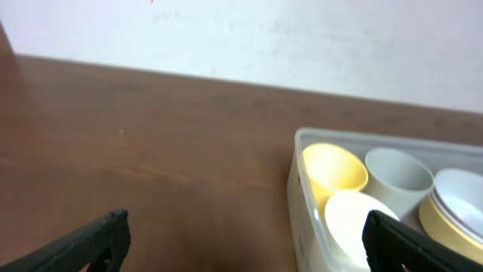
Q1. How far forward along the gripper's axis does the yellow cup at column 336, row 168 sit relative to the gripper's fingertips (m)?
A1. Roughly 0.192 metres.

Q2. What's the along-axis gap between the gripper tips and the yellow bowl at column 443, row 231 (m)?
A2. Roughly 0.143 metres.

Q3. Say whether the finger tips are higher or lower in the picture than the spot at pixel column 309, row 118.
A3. Lower.

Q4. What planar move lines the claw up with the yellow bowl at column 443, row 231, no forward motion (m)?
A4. 0.240 metres to the right, 0.155 metres down.

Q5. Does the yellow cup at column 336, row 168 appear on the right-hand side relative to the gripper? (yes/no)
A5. Yes.

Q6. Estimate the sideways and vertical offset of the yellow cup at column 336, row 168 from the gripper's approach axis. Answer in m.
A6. 0.117 metres to the right, 0.099 metres down.

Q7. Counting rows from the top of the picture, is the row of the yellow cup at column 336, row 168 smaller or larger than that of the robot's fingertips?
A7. Smaller.

